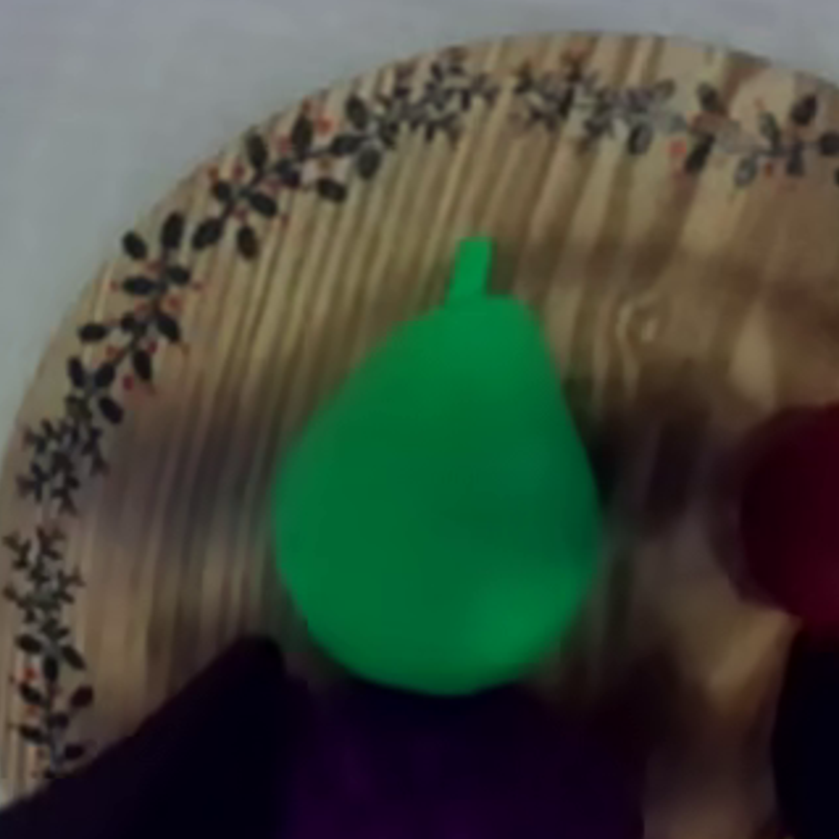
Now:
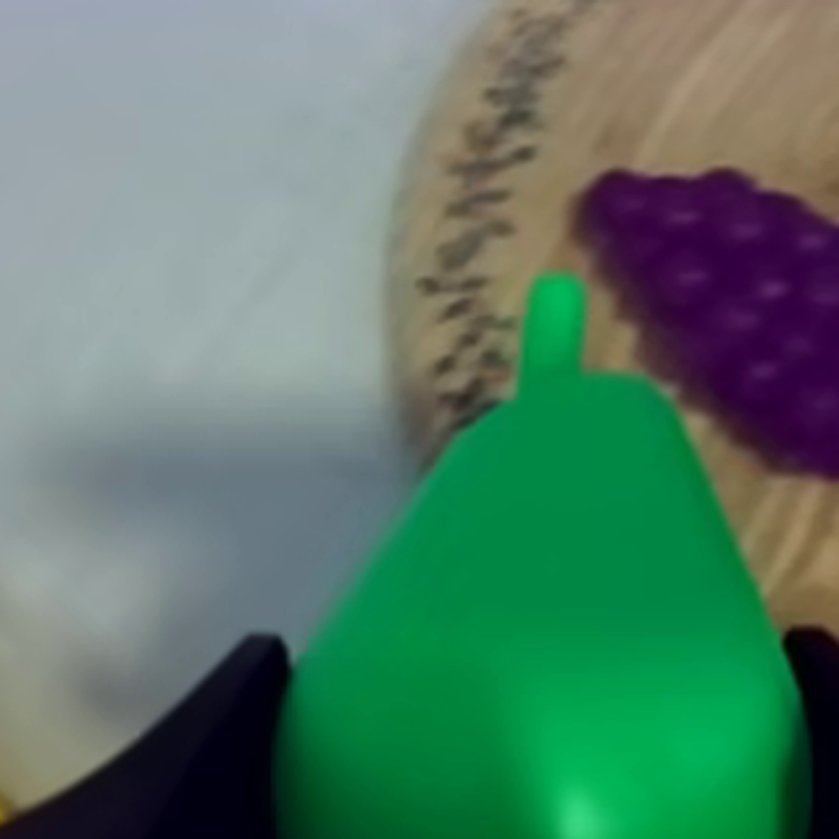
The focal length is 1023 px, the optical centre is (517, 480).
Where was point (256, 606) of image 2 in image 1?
out of view
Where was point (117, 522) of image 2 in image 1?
out of view
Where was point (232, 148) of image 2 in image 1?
out of view
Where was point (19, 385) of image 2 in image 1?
out of view
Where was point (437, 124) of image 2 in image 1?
out of view
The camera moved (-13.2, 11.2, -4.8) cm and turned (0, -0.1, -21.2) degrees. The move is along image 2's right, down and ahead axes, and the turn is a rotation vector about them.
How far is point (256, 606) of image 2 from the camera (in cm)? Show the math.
Match in image 1: out of view, so can't triangulate
Depth by eye ≈ 32.6 cm
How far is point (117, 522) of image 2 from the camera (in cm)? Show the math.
Match in image 1: out of view, so can't triangulate
Depth by eye ≈ 32.8 cm
